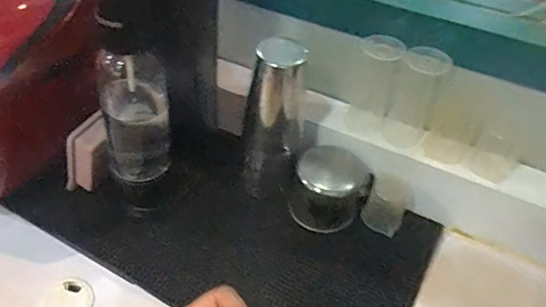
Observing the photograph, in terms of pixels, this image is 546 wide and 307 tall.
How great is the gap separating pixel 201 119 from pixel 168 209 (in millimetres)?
149

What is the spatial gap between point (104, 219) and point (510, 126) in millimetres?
557

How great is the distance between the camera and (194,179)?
2.237 feet

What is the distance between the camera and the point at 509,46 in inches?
24.13

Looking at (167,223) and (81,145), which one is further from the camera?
(167,223)

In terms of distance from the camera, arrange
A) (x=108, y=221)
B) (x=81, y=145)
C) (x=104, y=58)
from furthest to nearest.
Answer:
1. (x=108, y=221)
2. (x=81, y=145)
3. (x=104, y=58)

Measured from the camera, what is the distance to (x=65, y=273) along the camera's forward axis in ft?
1.995

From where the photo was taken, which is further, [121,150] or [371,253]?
[371,253]

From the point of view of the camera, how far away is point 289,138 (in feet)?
2.136

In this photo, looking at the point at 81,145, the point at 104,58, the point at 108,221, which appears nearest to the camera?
the point at 104,58

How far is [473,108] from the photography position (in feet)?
2.043

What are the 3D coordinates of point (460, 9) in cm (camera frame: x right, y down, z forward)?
(22.4, -17.4, 62.3)

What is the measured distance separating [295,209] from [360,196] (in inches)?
3.56

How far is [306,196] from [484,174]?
0.228 metres

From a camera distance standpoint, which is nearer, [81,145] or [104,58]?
[104,58]

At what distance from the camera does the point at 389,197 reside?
2.230ft

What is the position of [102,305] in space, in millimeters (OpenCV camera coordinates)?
(-218, 194, 585)

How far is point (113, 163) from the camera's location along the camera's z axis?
635 mm

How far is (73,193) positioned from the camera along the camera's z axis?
68.7cm

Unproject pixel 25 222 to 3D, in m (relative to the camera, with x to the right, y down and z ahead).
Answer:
(-0.360, 0.100, 0.659)

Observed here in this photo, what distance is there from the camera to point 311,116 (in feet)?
2.321

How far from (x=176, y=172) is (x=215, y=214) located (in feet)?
0.286

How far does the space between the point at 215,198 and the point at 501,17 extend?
16.79 inches
